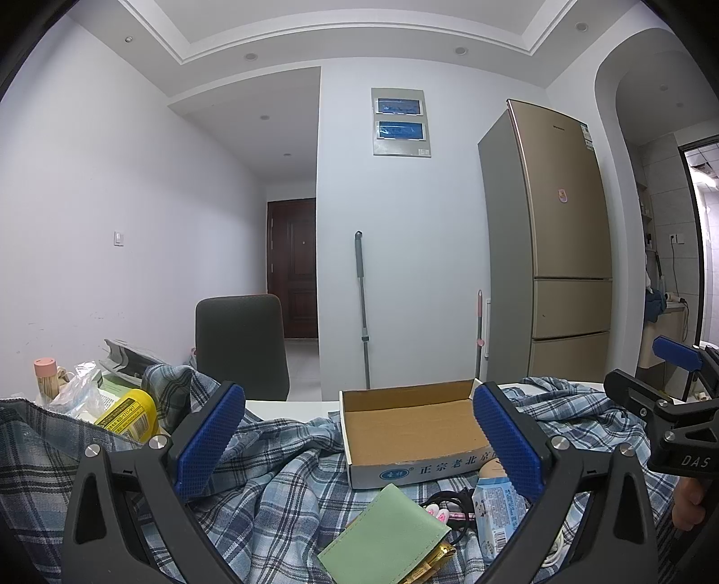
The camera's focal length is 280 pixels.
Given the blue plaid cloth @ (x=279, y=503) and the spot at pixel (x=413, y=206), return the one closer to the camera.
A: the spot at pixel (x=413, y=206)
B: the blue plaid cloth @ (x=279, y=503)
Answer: B: the blue plaid cloth @ (x=279, y=503)
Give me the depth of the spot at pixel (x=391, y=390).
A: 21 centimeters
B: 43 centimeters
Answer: B: 43 centimeters
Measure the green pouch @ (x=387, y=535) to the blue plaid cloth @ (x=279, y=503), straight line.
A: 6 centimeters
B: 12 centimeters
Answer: B: 12 centimeters
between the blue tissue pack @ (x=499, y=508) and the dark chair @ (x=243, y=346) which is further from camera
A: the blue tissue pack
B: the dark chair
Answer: B: the dark chair
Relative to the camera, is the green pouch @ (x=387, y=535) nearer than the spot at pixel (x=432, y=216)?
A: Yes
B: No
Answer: A: Yes
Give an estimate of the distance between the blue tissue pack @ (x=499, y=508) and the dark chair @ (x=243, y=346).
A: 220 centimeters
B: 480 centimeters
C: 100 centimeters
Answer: C: 100 centimeters
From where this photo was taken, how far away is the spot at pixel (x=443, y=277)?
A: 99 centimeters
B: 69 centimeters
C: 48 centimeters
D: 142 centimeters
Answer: D: 142 centimeters
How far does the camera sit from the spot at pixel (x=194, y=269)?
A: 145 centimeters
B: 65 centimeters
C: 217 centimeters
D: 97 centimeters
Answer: C: 217 centimeters
